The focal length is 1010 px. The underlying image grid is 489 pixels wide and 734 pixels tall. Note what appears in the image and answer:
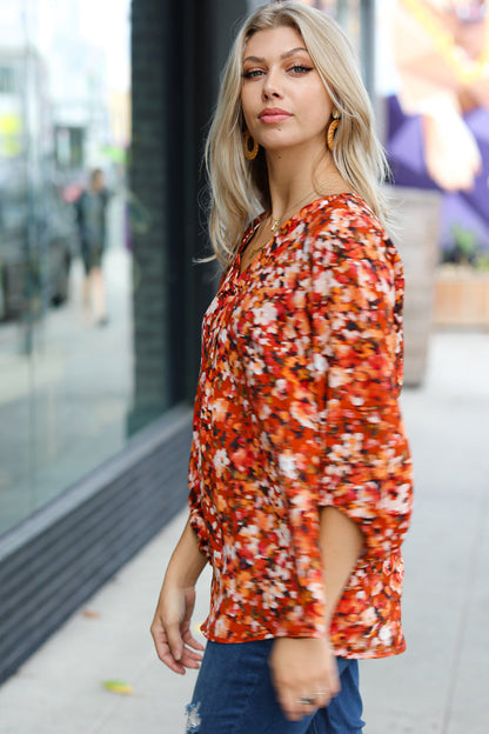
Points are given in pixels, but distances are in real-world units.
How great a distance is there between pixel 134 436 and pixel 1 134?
65.9 inches

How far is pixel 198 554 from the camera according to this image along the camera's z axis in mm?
1631

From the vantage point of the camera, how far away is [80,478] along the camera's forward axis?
13.1 ft

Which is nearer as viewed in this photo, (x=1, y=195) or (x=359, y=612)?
(x=359, y=612)

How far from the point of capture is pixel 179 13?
495 centimetres

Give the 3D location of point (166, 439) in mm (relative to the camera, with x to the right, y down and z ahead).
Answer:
(-361, 333, 4641)

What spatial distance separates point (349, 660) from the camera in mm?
1439

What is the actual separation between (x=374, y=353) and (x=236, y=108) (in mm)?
505

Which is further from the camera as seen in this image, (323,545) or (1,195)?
(1,195)

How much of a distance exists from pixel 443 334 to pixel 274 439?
35.1 feet

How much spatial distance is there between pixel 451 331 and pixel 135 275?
7755 mm

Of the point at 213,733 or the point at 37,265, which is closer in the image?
the point at 213,733

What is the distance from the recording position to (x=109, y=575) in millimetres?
3943

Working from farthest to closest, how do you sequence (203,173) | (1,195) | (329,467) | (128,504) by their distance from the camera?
(203,173) → (128,504) → (1,195) → (329,467)

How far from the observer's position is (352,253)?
4.12 feet

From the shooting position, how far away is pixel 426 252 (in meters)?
8.34

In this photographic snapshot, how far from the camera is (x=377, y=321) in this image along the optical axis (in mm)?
1247

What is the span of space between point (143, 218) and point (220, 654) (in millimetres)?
3598

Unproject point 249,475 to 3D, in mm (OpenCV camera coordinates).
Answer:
(7, 149, 1382)

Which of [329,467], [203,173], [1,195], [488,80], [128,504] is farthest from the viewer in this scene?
[488,80]

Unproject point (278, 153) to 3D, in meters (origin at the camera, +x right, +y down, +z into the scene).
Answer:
(0.05, -0.31, 1.46)

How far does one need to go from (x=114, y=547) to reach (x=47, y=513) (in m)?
0.53

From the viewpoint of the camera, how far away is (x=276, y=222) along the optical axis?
1.49 metres
